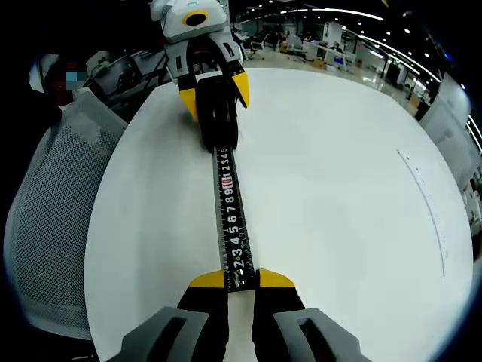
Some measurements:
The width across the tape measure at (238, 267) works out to 25 millimeters.
